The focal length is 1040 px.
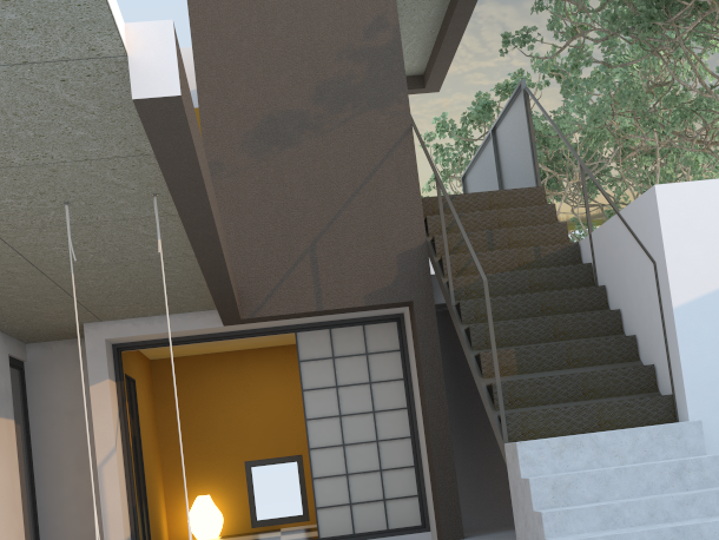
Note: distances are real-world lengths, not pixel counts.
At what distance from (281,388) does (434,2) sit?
14.7 ft

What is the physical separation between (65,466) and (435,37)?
5.98m

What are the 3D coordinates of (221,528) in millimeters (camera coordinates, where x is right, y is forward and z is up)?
(-1521, 11236, -2835)

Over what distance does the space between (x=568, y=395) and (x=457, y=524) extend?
78.9 inches

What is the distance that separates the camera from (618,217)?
7.38 m

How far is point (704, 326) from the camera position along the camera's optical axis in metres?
6.52

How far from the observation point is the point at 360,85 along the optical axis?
29.2 ft

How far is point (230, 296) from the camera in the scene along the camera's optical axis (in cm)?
733

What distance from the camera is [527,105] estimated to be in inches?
372

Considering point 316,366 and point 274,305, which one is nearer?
point 274,305

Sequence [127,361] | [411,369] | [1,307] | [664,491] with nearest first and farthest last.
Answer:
[664,491]
[1,307]
[411,369]
[127,361]

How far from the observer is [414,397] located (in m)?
9.10

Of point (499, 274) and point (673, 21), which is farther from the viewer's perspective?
point (673, 21)

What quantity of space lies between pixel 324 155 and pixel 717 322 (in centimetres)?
362

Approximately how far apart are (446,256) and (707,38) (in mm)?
4086

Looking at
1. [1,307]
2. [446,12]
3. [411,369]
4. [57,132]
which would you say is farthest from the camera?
[446,12]

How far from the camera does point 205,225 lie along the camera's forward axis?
5.22 m

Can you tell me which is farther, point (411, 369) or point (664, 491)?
point (411, 369)

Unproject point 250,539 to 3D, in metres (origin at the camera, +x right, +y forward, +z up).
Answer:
(-1.10, 10.32, -2.71)

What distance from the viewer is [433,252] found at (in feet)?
27.9

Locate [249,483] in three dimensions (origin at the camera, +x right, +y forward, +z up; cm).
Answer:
(-125, 1160, -241)

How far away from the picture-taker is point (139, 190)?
4993 millimetres

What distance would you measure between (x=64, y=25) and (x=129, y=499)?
6.28 meters
